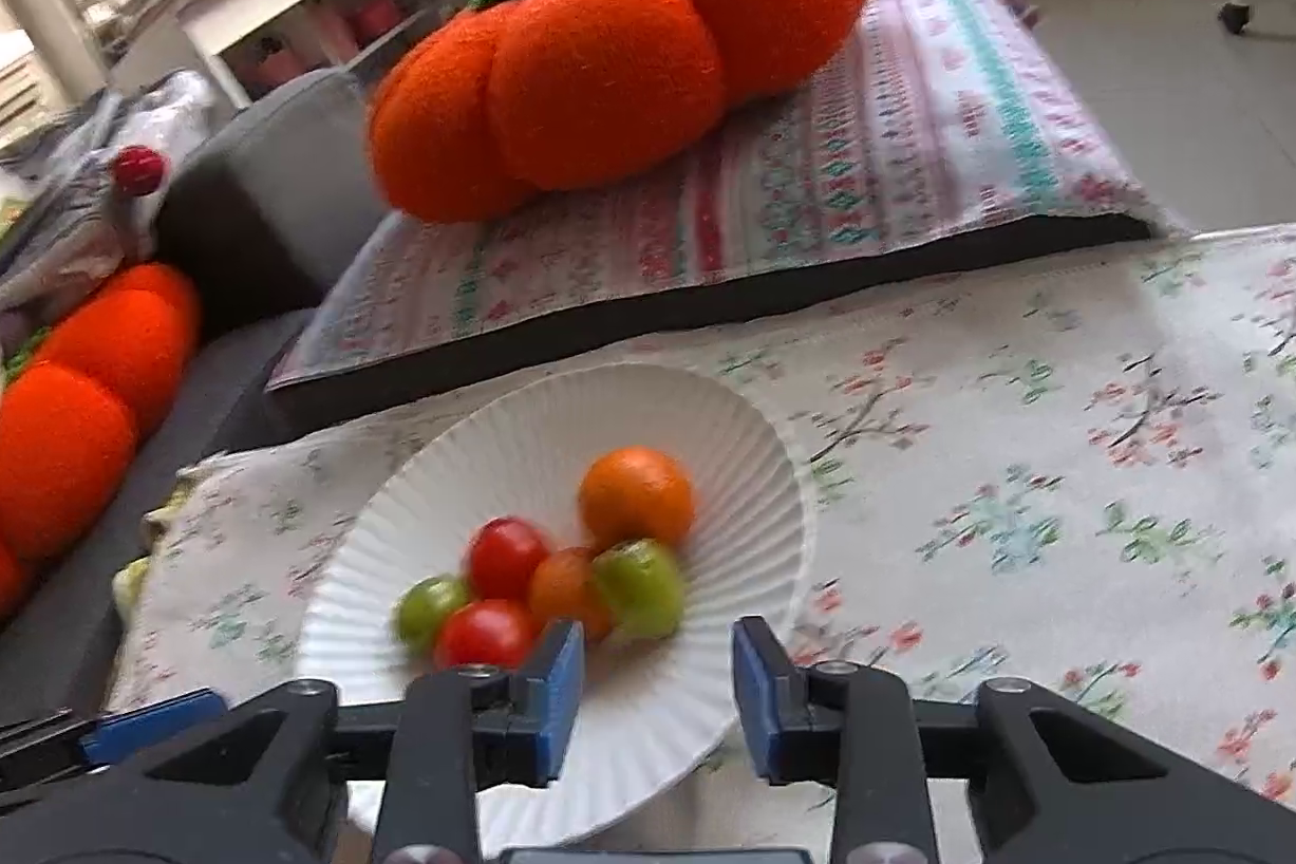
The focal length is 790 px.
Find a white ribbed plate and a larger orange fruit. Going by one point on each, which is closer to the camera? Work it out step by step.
White ribbed plate: at (656, 705), depth ≈ 24.1 cm
Larger orange fruit: at (633, 494), depth ≈ 27.1 cm
Depths: 24.1 < 27.1
Answer: white ribbed plate
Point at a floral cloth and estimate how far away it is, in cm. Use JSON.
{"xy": [1189, 485], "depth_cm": 23.1}
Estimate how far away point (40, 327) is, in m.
0.54
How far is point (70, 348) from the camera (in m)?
0.49
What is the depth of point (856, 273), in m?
0.35
